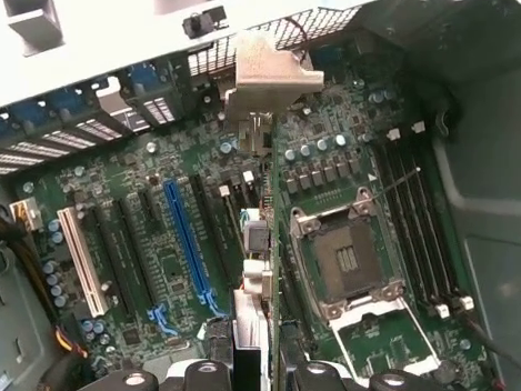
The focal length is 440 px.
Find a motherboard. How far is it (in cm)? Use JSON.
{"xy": [146, 214], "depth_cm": 33.4}
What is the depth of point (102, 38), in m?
0.19
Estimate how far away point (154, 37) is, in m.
0.19
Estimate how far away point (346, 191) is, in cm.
34.6
